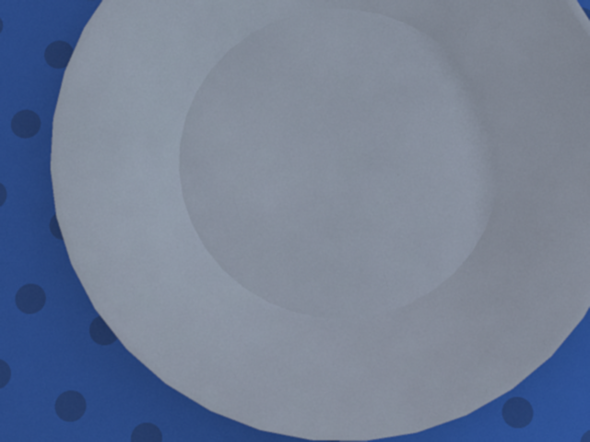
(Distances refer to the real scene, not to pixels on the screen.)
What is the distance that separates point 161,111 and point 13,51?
0.212 ft

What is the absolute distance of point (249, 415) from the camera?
45.8 cm

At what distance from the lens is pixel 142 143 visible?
0.491 meters

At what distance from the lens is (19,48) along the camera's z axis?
508 millimetres

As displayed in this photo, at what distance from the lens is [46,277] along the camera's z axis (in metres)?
0.489

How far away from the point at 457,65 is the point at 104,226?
14.7 centimetres

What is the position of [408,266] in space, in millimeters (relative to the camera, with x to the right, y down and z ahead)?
(42, 17, 486)

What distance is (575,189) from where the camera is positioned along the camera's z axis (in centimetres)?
48.2

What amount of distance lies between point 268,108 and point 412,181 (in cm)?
6.1

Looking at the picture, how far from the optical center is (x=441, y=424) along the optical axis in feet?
1.568

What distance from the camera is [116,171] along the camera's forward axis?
0.485m

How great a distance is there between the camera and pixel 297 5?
50.7 centimetres

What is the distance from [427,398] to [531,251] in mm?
67

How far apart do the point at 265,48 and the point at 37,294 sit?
0.414 feet

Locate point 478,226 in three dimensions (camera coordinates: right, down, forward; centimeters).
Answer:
(6.8, 0.2, 49.0)

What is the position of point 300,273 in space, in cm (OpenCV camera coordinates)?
(0.2, 1.9, 48.6)

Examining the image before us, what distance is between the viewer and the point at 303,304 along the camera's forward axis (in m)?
0.483

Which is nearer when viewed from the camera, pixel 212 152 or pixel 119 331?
pixel 119 331

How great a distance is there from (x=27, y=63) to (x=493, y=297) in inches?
7.79
